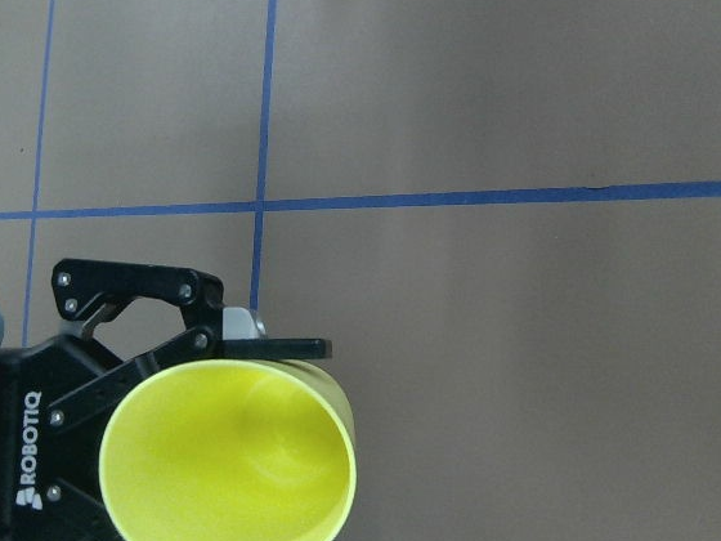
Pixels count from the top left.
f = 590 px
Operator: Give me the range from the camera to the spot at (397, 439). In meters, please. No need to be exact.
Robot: Approximately 0.47 meters
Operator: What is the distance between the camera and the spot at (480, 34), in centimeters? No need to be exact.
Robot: Approximately 44 centimeters
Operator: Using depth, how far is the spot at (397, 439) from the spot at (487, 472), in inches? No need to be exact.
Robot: Approximately 3 inches
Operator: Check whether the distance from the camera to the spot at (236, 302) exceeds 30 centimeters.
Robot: Yes
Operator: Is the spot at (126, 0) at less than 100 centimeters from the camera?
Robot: Yes
